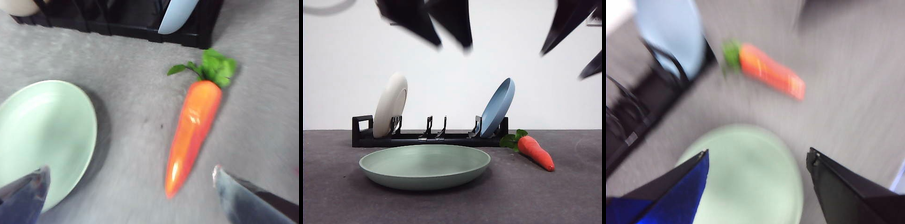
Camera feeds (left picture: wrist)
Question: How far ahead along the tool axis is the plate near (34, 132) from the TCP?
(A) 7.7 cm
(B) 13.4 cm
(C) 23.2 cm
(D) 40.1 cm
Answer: C

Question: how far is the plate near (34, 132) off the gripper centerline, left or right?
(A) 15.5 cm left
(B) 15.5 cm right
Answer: A

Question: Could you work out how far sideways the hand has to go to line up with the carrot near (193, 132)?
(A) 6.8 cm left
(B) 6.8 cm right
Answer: B

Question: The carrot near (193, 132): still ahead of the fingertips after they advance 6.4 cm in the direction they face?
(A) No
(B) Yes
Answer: B

